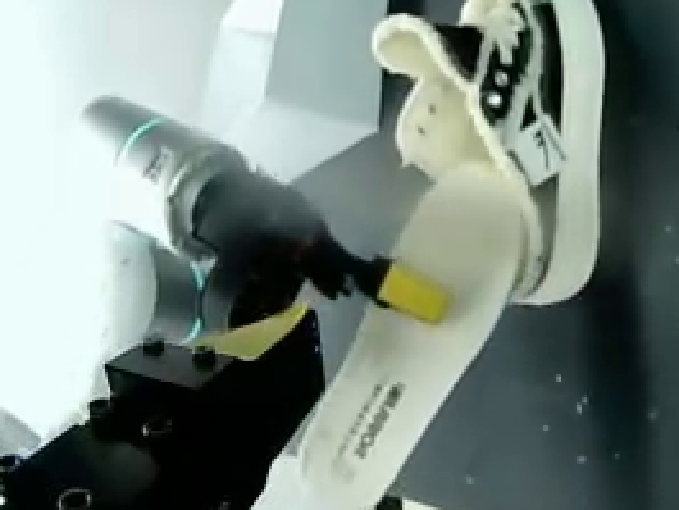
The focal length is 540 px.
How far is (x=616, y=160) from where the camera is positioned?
0.309 metres

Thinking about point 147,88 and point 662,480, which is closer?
point 662,480

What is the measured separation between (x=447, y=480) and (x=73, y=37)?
1.729 meters

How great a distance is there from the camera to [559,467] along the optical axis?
0.337 metres

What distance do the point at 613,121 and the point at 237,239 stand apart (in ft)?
0.859

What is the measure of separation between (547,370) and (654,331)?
0.092m

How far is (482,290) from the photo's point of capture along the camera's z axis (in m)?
0.313

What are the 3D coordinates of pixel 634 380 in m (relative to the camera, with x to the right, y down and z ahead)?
(0.169, 0.084, 0.288)

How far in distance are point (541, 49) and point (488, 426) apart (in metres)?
0.286

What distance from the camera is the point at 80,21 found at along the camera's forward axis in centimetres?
157.6

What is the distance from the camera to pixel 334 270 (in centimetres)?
36.1

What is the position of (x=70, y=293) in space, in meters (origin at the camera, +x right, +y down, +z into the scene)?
(-0.835, 0.159, 1.517)

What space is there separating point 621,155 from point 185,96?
165.4cm

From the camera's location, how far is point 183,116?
67.79 inches

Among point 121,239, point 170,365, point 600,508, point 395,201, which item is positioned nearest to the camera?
point 170,365

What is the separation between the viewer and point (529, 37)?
12.26 inches

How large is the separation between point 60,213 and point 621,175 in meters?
1.617

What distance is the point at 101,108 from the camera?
47.8cm

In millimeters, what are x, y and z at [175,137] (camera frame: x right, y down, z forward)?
(-135, -85, 418)

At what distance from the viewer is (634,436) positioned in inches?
11.21

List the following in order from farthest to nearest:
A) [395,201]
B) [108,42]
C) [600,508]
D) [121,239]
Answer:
[108,42], [395,201], [121,239], [600,508]

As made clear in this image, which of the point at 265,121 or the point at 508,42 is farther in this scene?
the point at 265,121

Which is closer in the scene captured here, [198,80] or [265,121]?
[265,121]
